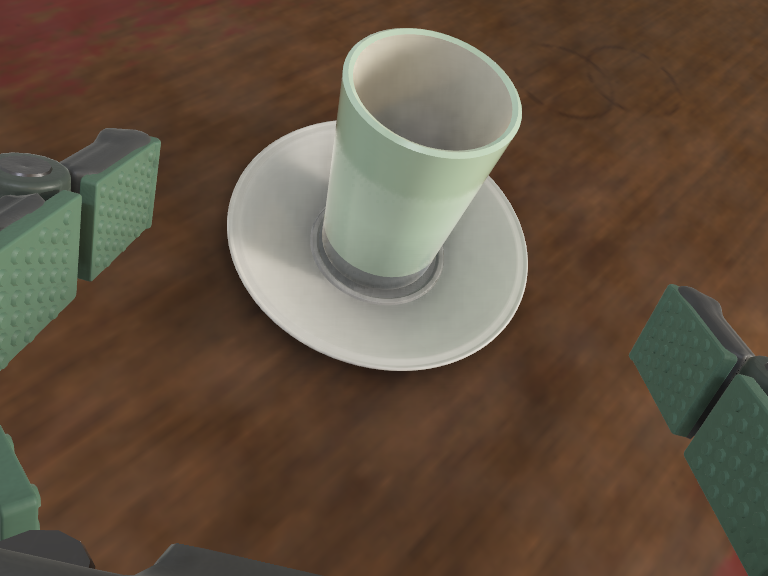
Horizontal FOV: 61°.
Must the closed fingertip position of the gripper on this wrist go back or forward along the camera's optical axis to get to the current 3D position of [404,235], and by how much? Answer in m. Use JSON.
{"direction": "forward", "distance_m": 0.099}

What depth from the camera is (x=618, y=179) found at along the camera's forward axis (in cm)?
40.6

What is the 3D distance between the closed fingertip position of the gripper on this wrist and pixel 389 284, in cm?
13.7

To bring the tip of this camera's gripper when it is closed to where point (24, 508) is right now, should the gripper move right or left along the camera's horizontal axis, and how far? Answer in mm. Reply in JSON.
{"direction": "left", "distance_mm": 43}

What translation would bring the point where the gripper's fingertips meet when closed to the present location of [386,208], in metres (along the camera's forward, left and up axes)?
(0.085, 0.006, 0.023)

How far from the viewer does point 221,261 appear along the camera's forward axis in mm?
310

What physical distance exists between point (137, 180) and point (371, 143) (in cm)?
10.1

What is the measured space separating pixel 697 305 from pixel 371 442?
6.18 inches

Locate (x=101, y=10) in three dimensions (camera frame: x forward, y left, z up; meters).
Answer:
(0.382, 0.166, 0.163)

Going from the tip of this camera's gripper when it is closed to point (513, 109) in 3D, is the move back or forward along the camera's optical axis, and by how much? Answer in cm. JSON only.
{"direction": "forward", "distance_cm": 7.8}

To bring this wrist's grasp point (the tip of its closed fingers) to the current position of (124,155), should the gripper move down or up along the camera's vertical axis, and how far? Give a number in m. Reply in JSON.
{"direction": "up", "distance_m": 0.021}

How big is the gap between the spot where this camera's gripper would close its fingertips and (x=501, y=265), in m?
0.165

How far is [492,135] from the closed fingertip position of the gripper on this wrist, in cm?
11.5

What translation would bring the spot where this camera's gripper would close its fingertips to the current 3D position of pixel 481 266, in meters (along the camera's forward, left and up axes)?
(0.157, -0.042, 0.003)

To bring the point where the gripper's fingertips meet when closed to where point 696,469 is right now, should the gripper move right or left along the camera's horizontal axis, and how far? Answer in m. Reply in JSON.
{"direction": "right", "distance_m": 0.061}

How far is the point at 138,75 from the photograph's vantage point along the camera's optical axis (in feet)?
1.185

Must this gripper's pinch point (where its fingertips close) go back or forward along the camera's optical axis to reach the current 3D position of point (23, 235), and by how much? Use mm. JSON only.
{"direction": "back", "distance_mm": 63}

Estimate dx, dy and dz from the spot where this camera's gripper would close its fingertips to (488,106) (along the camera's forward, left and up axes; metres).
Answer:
(0.097, -0.036, 0.066)

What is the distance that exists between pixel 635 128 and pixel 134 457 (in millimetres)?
368

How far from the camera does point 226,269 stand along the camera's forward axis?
1.011 ft
